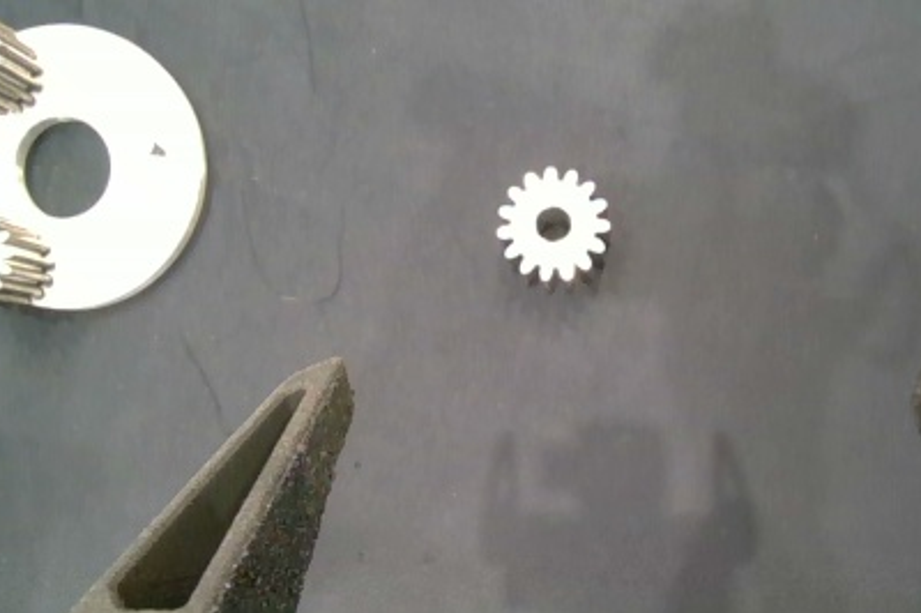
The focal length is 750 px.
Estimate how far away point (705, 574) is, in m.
0.360
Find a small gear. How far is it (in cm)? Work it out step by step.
Position in the image: (556, 231)
Endpoints: (545, 284), (561, 176)
Apparent span = √((561 − 545)² + (284 − 176)²) = 109 px
Actual span ≈ 4.7 cm
Depth = focal length × actual span / apparent span = 750 × 4.7 / 109 = 32.3 cm
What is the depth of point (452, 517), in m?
0.366
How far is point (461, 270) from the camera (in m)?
0.363
